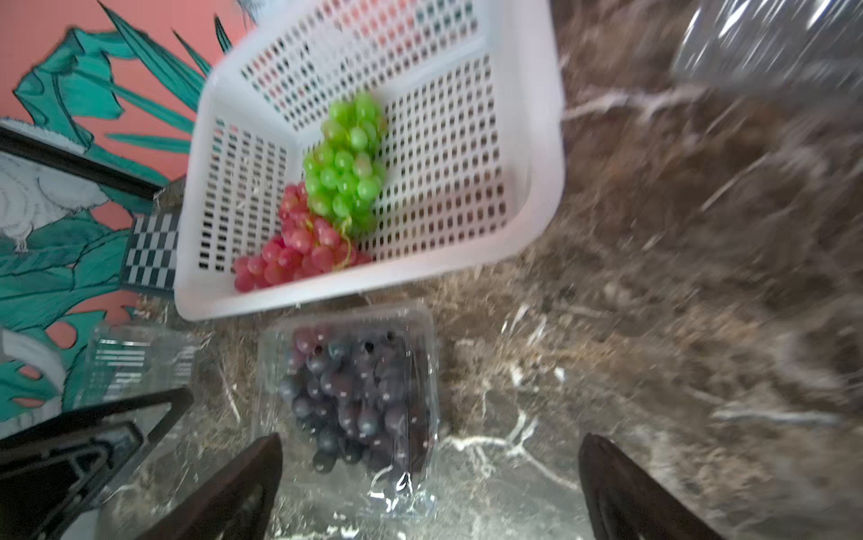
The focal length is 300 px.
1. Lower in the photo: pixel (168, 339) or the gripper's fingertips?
The gripper's fingertips are lower in the photo.
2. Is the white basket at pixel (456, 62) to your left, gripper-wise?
nope
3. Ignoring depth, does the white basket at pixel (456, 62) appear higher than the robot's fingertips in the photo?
Yep.
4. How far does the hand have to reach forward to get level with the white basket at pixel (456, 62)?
The forward distance from the fingertips along the approach axis to the white basket at pixel (456, 62) is 28.8cm.
